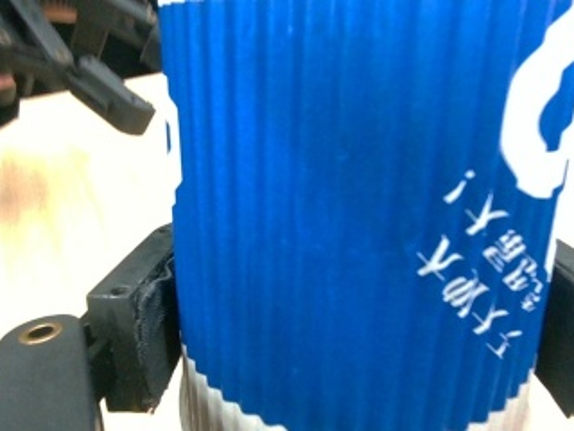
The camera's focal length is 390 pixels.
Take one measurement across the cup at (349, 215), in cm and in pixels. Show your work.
Actual size ≈ 5.5 cm
Opposite edges: (174, 215), (555, 215)
Apparent size = 555 - 174 = 381 px
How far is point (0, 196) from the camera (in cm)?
32.0
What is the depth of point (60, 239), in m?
0.292
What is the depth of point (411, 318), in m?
0.050
